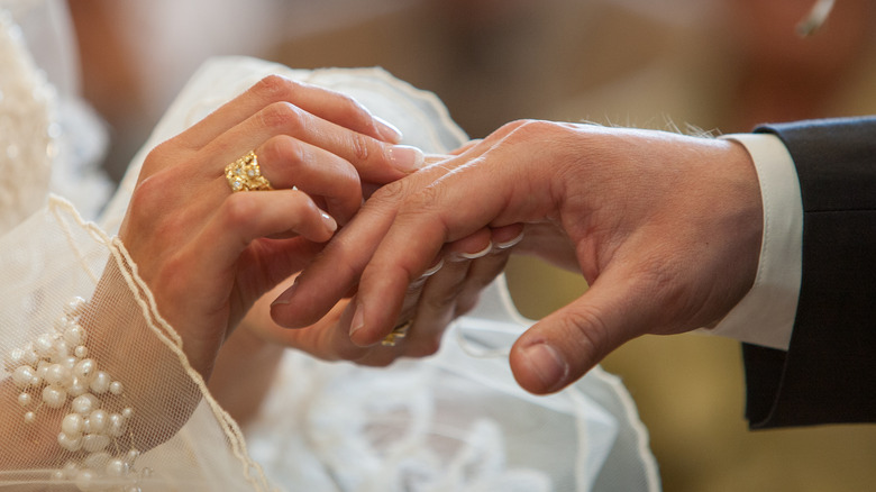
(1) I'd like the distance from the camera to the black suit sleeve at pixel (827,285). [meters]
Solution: Around 0.438 meters.
